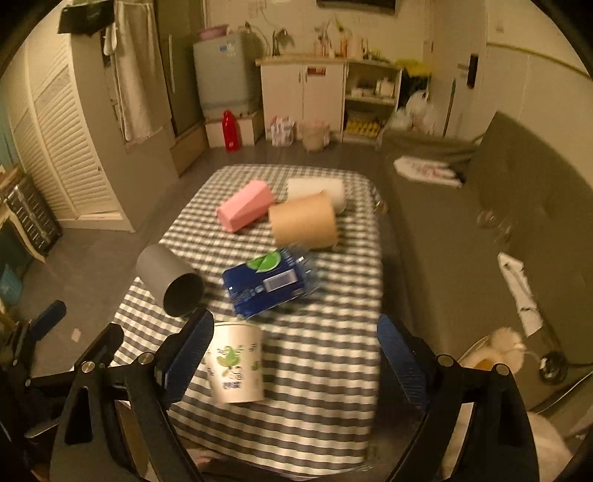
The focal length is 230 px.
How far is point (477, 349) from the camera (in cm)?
35.7
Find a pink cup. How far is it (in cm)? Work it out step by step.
Pixel: (252, 201)
Edges: (235, 193), (255, 219)
Size in the image = √((255 - 235)² + (219 - 193)²) = 33 px
Physical size ≈ 5.8 cm
Distance = focal length · physical size / size in the image = 230 · 5.8 / 33 = 40.4 cm
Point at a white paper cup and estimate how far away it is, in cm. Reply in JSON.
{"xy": [233, 355], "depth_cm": 19.5}
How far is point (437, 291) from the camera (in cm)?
52.8
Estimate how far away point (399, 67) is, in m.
1.333
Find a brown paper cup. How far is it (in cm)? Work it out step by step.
Pixel: (305, 221)
Edges: (272, 233), (334, 217)
Size in the image = √((334 - 272)² + (233 - 217)²) = 64 px
Physical size ≈ 8.8 cm
Distance = focal length · physical size / size in the image = 230 · 8.8 / 64 = 31.6 cm
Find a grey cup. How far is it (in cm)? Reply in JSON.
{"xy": [169, 277], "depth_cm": 24.9}
